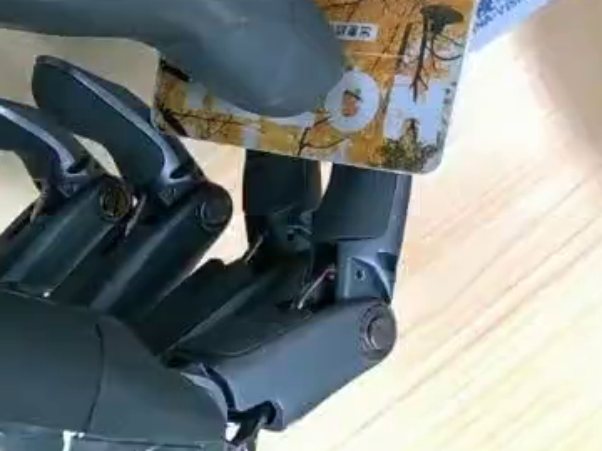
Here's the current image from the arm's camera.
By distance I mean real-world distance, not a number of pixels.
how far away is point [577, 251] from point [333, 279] 0.138 meters
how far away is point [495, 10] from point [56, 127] 0.106 meters
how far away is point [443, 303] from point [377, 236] 0.113 meters
